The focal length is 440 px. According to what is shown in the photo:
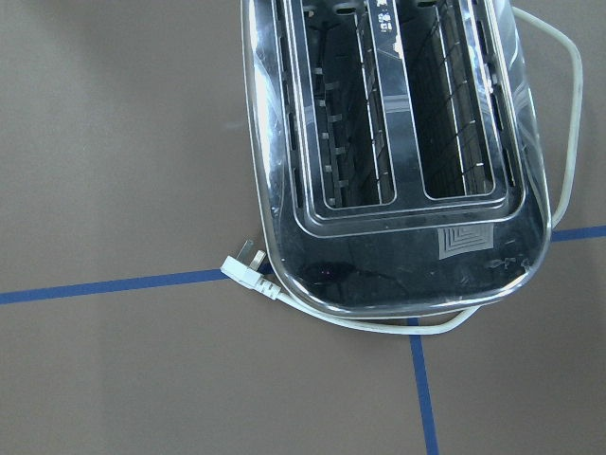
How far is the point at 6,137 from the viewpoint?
0.423 meters

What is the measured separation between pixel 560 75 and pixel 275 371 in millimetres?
403

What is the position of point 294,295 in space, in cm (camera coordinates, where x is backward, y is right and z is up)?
(-22.5, -0.5, -3.4)

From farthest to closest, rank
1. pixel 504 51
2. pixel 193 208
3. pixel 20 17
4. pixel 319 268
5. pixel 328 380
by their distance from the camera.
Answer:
pixel 20 17 > pixel 193 208 > pixel 328 380 > pixel 504 51 > pixel 319 268

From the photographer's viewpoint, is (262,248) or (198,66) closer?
(262,248)

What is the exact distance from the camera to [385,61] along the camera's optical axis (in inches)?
9.42

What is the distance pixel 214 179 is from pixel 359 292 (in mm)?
241

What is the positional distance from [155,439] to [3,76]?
1.242ft

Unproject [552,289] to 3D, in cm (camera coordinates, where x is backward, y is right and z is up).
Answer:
(-40.4, 22.9, -5.5)

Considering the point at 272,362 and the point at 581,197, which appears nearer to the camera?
the point at 272,362

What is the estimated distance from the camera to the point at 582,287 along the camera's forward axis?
0.404m

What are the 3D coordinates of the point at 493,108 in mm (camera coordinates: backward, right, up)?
(-238, 104, 66)

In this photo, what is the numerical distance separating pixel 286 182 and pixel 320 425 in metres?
0.246

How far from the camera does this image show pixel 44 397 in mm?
381

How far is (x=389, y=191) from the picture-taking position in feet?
0.772

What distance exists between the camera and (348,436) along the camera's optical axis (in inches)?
14.88

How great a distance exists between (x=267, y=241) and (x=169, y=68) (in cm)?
29.0

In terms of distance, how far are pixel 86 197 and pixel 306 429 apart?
0.291 metres

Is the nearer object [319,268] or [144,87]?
[319,268]

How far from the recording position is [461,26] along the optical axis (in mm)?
250

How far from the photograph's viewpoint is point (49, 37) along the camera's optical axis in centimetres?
44.3

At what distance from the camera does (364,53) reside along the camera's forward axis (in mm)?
262

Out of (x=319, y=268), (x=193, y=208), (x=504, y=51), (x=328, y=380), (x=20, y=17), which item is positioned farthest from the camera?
(x=20, y=17)
